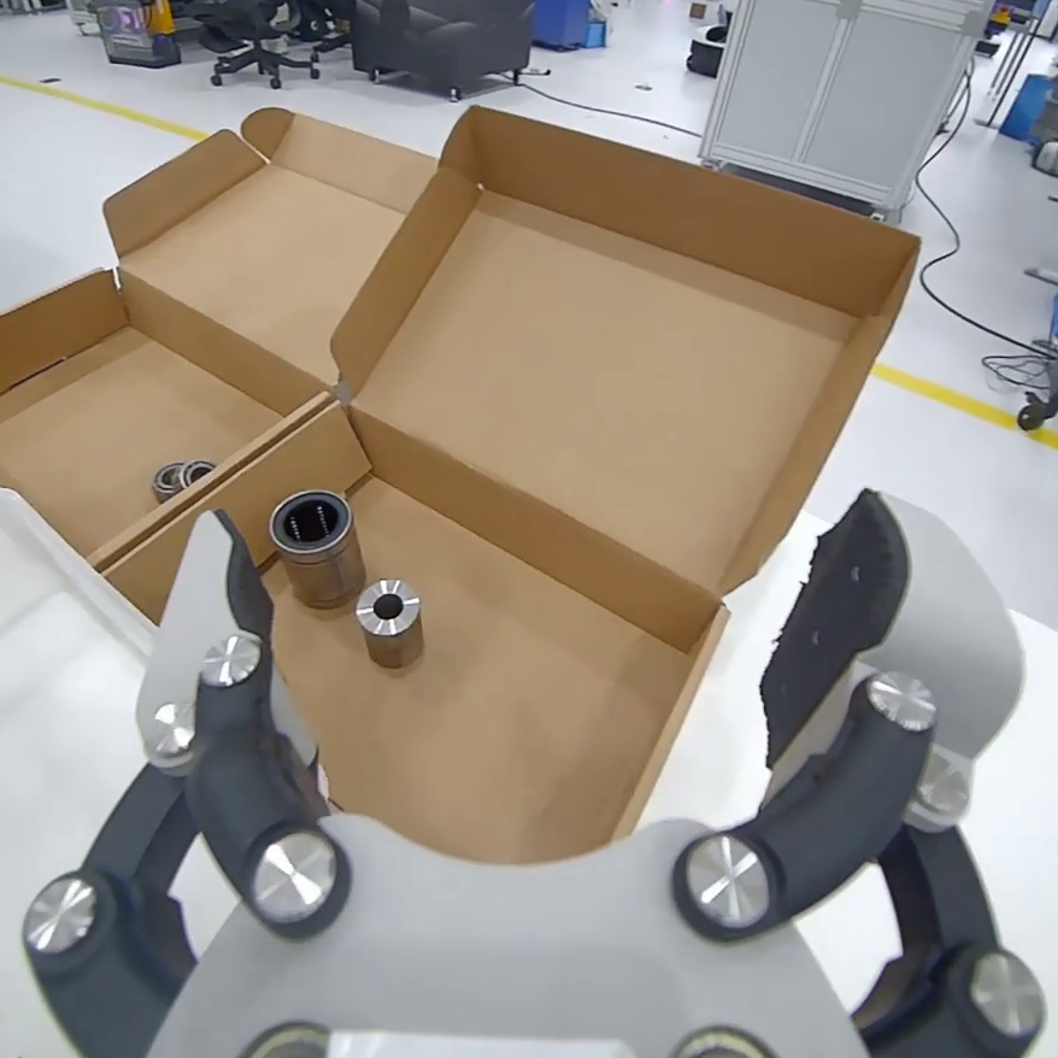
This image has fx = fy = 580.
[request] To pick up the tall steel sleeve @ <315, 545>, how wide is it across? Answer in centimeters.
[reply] 4.5 centimeters
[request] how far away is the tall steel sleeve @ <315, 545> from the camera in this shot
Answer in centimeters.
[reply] 35.2 centimeters
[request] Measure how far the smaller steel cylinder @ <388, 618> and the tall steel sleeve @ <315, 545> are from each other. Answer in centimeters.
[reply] 6.6 centimeters
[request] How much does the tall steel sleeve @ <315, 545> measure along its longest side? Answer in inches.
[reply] 3.2 inches
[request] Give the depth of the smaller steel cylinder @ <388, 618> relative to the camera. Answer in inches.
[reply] 14.5 inches
